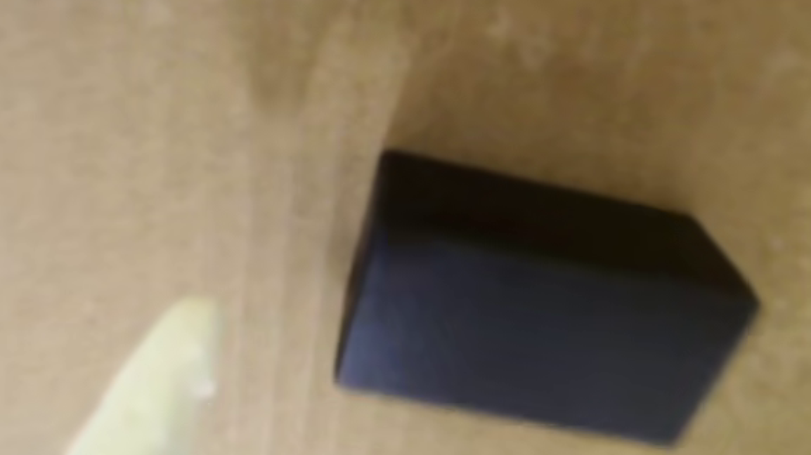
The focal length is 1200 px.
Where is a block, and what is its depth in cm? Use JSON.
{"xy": [536, 313], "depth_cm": 10.4}
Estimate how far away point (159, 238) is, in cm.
12.1
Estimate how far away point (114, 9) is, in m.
0.104
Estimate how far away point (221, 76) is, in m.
0.108
